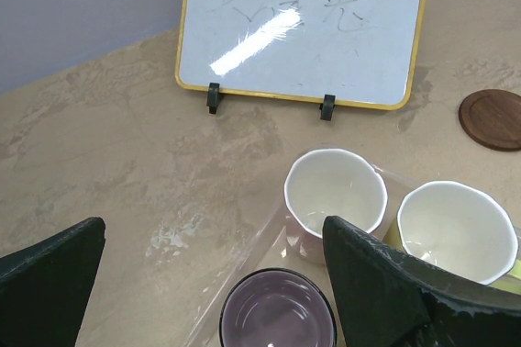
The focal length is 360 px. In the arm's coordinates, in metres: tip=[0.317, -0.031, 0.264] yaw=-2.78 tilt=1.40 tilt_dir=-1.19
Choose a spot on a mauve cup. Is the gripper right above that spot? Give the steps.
Mauve cup: at (277, 322)
Spot straight below the gripper: (251, 307)
Gap right in the picture ≈ 0.020 m
Gap up in the picture ≈ -0.011 m
Picture right, in the arm's axes = (cos(yaw), sin(yaw)) = (cos(-2.78), sin(-2.78)) = (-0.935, -0.354)
Picture up, in the arm's axes = (-sin(yaw), cos(yaw)) = (0.354, -0.935)
Move = gap right × picture right + gap up × picture up = 0.020 × (-0.935, -0.354) + (-0.011) × (0.354, -0.935) = (-0.023, 0.003) m
New position = tip + move = (0.317, -0.031) + (-0.023, 0.003) = (0.294, -0.028) m
Distance to move = √((-0.023)² + 0.003²) = 0.023 m
Lined up (within 0.02 m)? 0.023 ≥ 0.02, so no
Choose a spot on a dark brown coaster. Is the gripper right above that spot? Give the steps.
Dark brown coaster: at (489, 114)
Spot straight below the gripper: (251, 307)
Gap right in the picture ≈ 0.295 m
Gap up in the picture ≈ 0.223 m
Picture right, in the arm's axes = (cos(yaw), sin(yaw)) = (cos(-2.78), sin(-2.78)) = (-0.935, -0.354)
Picture up, in the arm's axes = (-sin(yaw), cos(yaw)) = (0.354, -0.935)
Move = gap right × picture right + gap up × picture up = 0.295 × (-0.935, -0.354) + 0.223 × (0.354, -0.935) = (-0.197, -0.313) m
New position = tip + move = (0.317, -0.031) + (-0.197, -0.313) = (0.120, -0.344) m
Distance to move = √((-0.197)² + (-0.313)²) = 0.370 m
Lined up (within 0.02 m)? 0.370 ≥ 0.02, so no
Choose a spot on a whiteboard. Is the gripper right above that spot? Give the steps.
Whiteboard: at (304, 20)
Spot straight below the gripper: (251, 307)
Gap right in the picture ≈ 0.081 m
Gap up in the picture ≈ 0.333 m
Picture right, in the arm's axes = (cos(yaw), sin(yaw)) = (cos(-2.78), sin(-2.78)) = (-0.935, -0.354)
Picture up, in the arm's axes = (-sin(yaw), cos(yaw)) = (0.354, -0.935)
Move = gap right × picture right + gap up × picture up = 0.081 × (-0.935, -0.354) + 0.333 × (0.354, -0.935) = (0.042, -0.340) m
New position = tip + move = (0.317, -0.031) + (0.042, -0.340) = (0.359, -0.371) m
Distance to move = √(0.042² + (-0.340)²) = 0.343 m
Lined up (within 0.02 m)? 0.343 ≥ 0.02, so no
